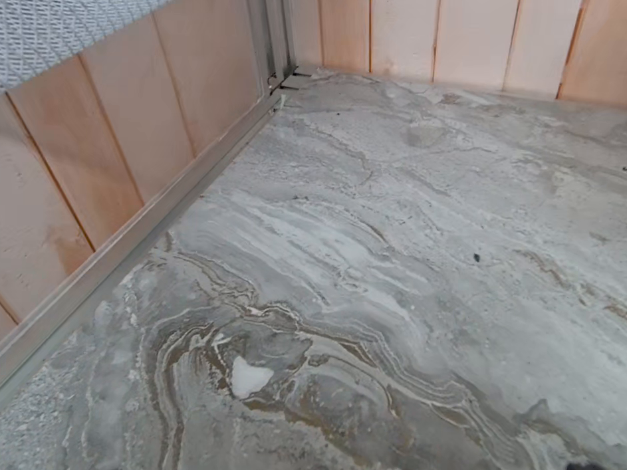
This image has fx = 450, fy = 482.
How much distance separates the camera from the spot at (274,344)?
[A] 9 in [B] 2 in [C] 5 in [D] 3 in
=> A
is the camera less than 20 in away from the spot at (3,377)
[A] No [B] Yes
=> B
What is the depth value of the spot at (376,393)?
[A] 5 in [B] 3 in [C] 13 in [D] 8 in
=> D
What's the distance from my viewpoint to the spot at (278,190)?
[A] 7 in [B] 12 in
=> B
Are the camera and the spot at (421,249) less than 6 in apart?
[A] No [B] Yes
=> A
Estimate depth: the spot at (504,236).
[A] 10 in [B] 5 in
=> A
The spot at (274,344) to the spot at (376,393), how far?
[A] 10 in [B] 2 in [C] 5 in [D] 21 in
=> B
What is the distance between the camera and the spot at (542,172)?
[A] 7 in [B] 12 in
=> B
